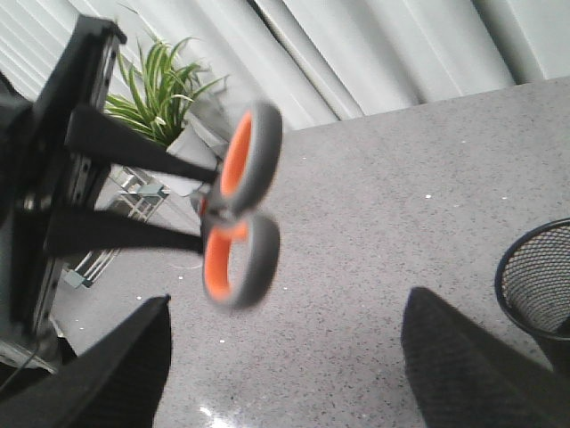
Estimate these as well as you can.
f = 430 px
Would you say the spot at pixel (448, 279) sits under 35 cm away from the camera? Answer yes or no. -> No
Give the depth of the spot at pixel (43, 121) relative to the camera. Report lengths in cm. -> The camera is 20.6 cm from the spot at pixel (43, 121).
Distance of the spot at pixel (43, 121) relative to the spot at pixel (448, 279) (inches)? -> 14.8 in
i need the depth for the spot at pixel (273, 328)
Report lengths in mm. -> Its depth is about 556 mm.
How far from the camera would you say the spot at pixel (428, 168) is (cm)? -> The spot at pixel (428, 168) sits about 57.8 cm away.
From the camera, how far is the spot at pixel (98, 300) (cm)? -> Roughly 106.1 cm from the viewpoint.
